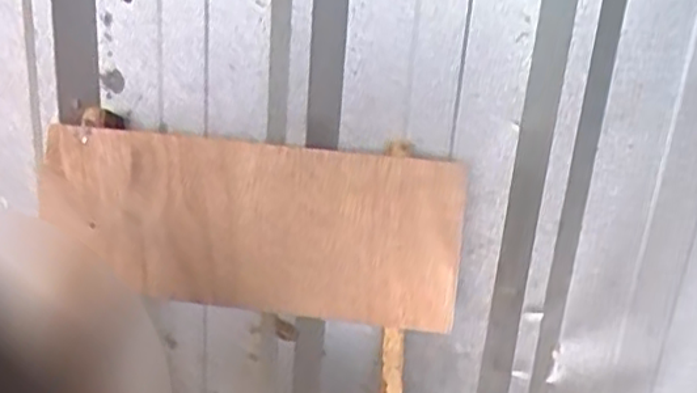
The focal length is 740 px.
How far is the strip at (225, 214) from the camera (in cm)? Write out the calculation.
Endpoints: (40, 203), (461, 249)
Actual size: about 39.7 cm
Size in pixels = sqrt((461 - 40)^2 + (249 - 203)^2) = 424 px
Depth = focal length * actual size / size in pixels = 740 * 39.7 / 424 = 69.3 cm
